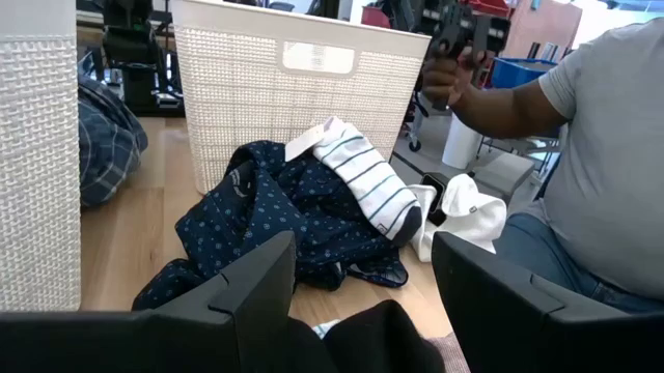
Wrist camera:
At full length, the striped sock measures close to 15.4 cm.
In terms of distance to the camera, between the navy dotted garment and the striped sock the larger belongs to the striped sock.
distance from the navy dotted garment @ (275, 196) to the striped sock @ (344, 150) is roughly 10.5 cm
